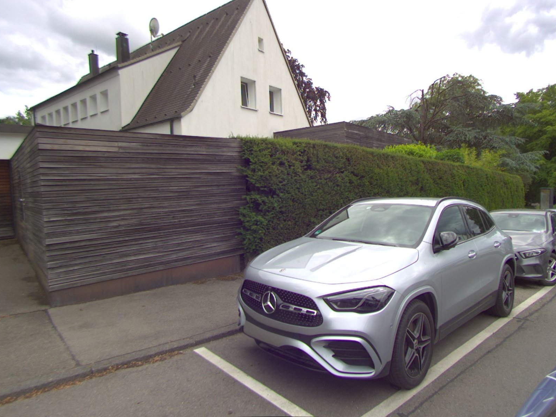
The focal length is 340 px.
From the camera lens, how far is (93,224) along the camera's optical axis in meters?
4.81

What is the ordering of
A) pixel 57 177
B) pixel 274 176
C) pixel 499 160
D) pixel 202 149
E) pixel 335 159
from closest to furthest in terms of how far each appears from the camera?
pixel 57 177 → pixel 202 149 → pixel 274 176 → pixel 335 159 → pixel 499 160

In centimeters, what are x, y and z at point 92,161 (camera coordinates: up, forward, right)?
(63, 476, -255)

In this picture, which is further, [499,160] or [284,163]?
[499,160]

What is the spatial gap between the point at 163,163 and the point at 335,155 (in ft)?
12.3

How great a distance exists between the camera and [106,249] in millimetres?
4934

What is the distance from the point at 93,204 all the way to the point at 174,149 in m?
1.43

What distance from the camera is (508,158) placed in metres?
20.2

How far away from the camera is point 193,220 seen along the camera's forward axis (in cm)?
583

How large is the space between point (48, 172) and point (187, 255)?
228cm

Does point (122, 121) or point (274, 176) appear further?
point (122, 121)

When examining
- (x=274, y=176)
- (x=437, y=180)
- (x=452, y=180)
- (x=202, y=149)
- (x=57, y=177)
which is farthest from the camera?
(x=452, y=180)

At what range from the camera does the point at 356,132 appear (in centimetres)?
1541

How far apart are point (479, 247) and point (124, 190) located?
15.6 feet

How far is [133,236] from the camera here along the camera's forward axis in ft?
17.0

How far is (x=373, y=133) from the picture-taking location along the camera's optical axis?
667 inches

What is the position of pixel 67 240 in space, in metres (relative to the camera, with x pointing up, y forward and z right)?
(-0.41, 4.66, -2.82)

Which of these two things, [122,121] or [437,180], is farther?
[122,121]

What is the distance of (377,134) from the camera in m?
17.4

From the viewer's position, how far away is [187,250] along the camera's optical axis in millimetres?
5726

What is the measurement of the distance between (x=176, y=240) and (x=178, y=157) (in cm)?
130

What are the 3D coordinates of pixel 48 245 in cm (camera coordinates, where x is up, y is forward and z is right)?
(-46, 447, -296)

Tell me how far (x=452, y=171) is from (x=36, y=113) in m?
24.4
